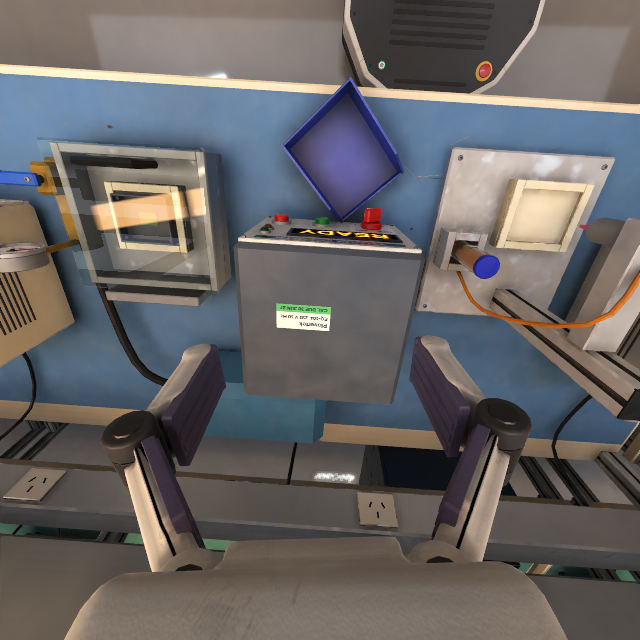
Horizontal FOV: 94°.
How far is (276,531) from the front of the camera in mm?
532

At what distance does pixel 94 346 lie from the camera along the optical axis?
26.07 inches

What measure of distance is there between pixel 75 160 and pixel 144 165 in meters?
0.081

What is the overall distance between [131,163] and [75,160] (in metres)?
0.071

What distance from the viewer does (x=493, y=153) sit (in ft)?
1.486

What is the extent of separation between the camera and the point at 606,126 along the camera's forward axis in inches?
17.48

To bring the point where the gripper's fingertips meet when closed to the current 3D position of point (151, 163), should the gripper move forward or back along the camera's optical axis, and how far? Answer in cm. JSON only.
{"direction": "forward", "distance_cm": 25.8}

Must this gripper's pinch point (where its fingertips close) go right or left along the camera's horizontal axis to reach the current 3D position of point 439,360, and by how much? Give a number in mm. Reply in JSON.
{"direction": "right", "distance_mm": 48}

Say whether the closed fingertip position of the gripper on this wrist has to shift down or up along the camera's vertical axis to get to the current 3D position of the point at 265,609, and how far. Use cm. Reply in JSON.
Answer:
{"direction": "down", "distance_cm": 2.0}

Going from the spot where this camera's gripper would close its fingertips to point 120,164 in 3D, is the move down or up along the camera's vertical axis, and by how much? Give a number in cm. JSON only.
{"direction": "up", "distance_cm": 21.7}

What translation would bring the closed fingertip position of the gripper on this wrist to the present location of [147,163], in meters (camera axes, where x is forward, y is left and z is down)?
(0.250, 0.224, -0.225)

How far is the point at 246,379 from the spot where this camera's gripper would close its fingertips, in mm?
325

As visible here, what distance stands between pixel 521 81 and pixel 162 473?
5.167 feet

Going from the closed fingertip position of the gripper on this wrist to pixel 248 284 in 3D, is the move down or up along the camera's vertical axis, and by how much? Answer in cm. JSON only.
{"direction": "up", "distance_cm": 6.5}

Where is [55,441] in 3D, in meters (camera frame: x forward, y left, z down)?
(2.077, 1.865, 0.857)

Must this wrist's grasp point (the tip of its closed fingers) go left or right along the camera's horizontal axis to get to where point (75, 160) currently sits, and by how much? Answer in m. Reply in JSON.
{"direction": "left", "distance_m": 0.307}

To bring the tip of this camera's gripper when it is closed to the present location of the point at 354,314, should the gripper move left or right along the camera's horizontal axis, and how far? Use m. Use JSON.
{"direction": "right", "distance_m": 0.046}

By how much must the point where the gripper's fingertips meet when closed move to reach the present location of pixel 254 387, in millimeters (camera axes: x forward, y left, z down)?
(306, 96, 80)

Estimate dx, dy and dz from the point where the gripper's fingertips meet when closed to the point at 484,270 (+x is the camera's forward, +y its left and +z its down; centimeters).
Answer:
(27.3, -23.0, -9.0)

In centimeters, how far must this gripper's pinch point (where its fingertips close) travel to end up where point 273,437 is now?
49.2
